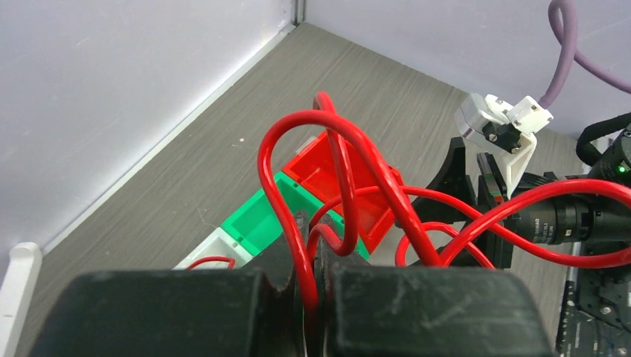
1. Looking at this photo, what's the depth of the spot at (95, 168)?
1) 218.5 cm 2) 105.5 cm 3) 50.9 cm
3
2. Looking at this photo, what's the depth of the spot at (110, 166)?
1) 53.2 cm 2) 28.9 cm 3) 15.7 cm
1
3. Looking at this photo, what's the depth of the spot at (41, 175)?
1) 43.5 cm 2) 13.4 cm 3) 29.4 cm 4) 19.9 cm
1
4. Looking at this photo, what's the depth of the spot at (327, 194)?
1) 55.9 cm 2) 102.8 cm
1
